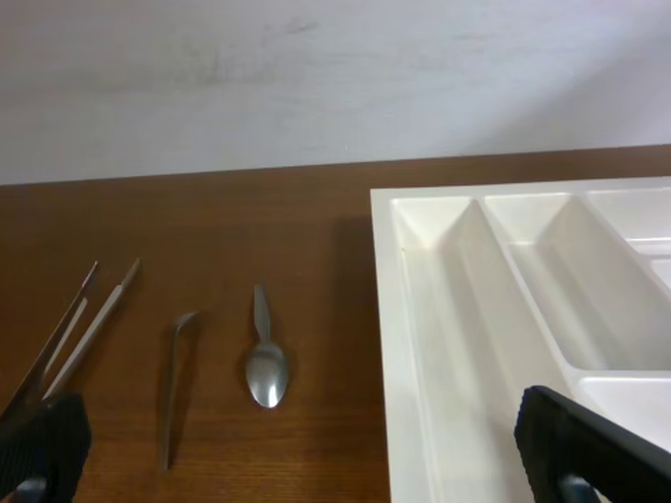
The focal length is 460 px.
Measured from the camera, the closer of the spot at (262, 438) and the spot at (225, 104) is the spot at (262, 438).
The depth offset of the spot at (452, 179) relative to the spot at (513, 302) is 9.1 inches.
The picture puts the spot at (517, 59) at a depth of 21.0 inches.
